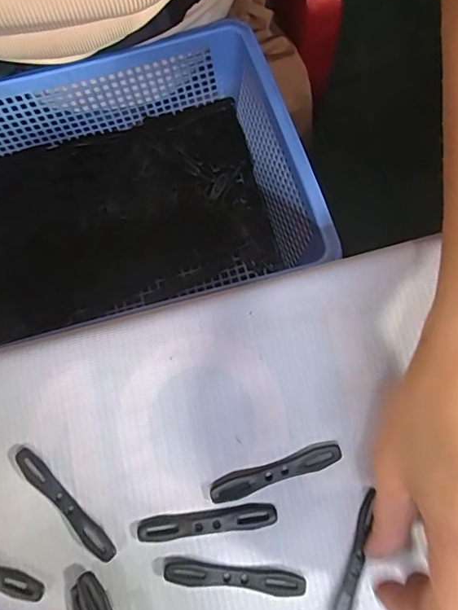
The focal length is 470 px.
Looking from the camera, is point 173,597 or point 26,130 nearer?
point 173,597

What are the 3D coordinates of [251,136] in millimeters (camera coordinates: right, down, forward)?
(21, -155, 415)

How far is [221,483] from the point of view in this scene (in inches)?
10.23

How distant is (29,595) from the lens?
0.260 meters

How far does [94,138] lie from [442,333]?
14.22 inches

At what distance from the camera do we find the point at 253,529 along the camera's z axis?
0.846ft

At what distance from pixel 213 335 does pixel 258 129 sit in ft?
0.704

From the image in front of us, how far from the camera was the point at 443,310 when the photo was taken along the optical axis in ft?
0.650

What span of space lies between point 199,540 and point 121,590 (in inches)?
1.73

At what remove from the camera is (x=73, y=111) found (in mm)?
406

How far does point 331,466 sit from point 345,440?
1.5 cm

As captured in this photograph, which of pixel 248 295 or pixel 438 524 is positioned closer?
pixel 438 524

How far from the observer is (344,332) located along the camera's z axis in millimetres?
263

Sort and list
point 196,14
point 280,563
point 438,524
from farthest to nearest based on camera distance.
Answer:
point 196,14
point 280,563
point 438,524

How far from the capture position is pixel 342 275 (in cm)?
26.6

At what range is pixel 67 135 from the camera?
0.428m

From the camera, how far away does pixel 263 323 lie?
0.861 ft

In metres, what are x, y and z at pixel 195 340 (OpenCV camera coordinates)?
(-0.018, 0.017, 0.263)

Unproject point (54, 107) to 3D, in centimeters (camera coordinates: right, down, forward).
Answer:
(-15.0, -17.2, 39.6)

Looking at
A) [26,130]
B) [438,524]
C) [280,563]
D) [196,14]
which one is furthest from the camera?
[26,130]

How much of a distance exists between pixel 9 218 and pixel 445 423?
15.06 inches

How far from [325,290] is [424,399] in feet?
0.284

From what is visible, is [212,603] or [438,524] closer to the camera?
[438,524]
